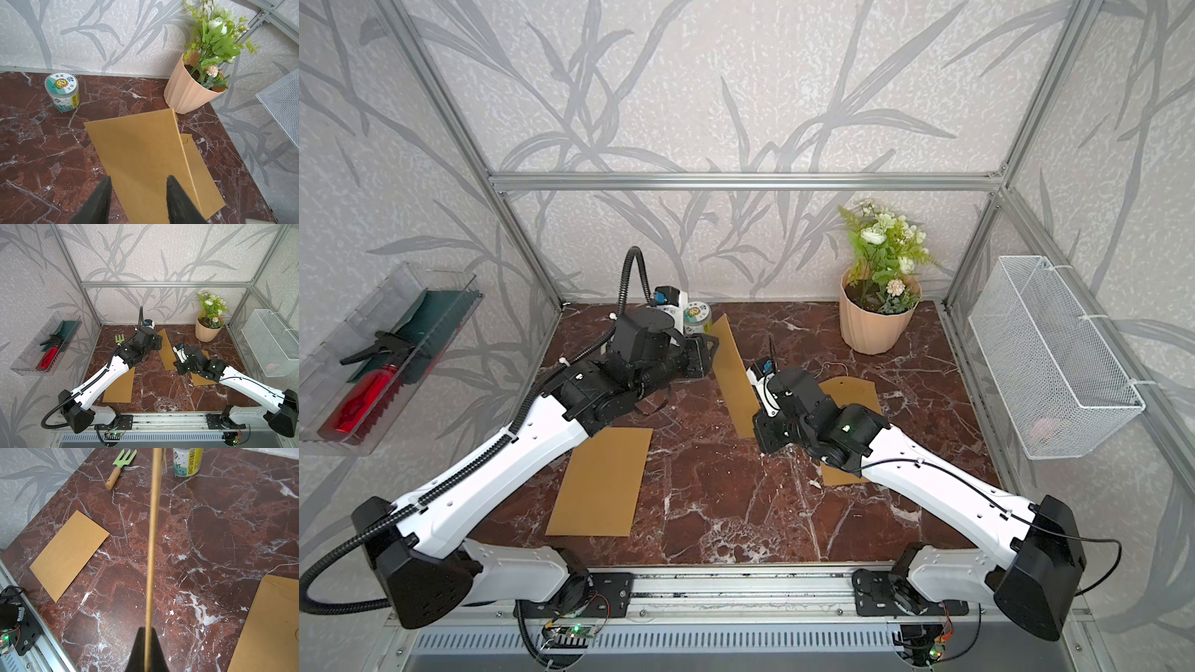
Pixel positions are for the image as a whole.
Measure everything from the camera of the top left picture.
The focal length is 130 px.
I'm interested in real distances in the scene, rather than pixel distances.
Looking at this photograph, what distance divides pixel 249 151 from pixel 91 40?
2.731 feet

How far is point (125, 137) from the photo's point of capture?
15.4 centimetres

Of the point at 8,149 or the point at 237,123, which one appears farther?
the point at 237,123

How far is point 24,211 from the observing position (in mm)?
253

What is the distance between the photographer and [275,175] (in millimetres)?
577

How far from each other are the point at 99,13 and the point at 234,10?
0.514 meters

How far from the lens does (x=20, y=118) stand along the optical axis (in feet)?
1.078

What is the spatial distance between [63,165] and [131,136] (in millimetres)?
296

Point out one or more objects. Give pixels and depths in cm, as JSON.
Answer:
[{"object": "small labelled jar", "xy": [62, 91], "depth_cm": 33.0}]

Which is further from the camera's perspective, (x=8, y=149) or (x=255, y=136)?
(x=255, y=136)

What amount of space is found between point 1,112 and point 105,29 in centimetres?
38.9

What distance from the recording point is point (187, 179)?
119 mm

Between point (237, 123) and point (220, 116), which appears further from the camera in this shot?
point (220, 116)

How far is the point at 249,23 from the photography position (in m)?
0.591

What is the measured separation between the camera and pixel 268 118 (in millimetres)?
589

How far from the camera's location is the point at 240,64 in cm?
66.7

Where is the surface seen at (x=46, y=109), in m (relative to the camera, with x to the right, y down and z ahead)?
(-0.326, -0.007, 0.369)

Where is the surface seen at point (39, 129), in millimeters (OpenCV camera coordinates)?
(-320, 48, 336)
